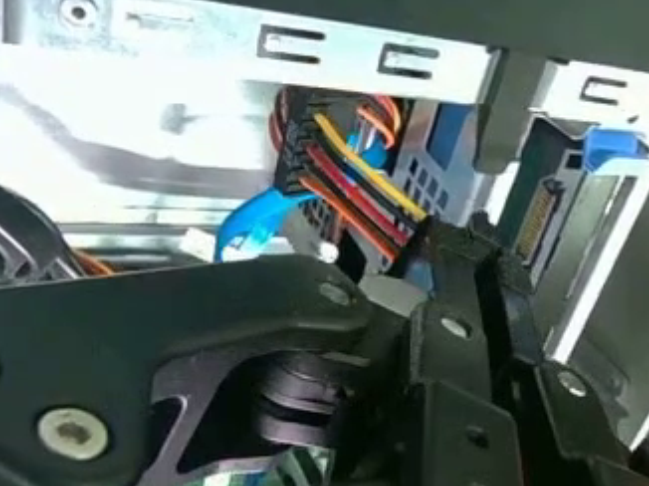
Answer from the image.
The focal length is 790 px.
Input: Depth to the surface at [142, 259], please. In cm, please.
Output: I'd estimate 34.6 cm.
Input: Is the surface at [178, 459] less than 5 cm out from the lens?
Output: no
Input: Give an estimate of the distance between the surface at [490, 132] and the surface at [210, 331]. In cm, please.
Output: About 8.6 cm, straight-line.
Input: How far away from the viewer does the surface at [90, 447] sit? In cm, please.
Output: 7.1 cm.
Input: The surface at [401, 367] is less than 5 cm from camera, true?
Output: no
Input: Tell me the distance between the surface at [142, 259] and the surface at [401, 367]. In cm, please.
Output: Straight line: 25.2 cm.
